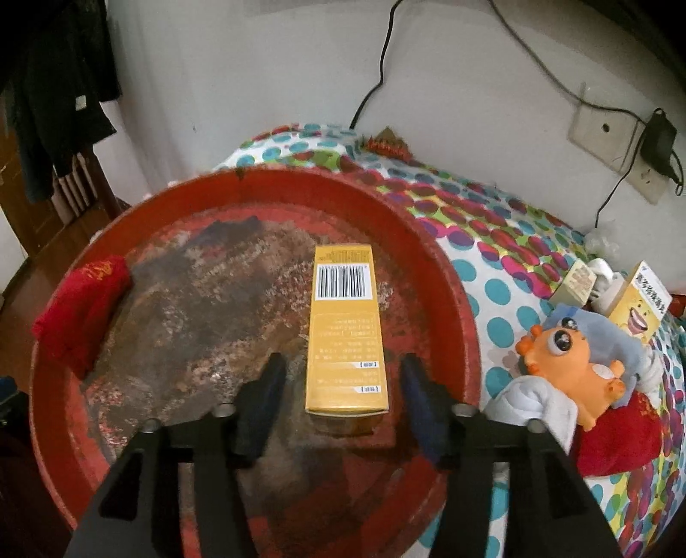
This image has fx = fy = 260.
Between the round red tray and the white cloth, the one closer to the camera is the white cloth.
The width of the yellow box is 29 millimeters.
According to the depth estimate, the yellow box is 107 millimeters from the camera.
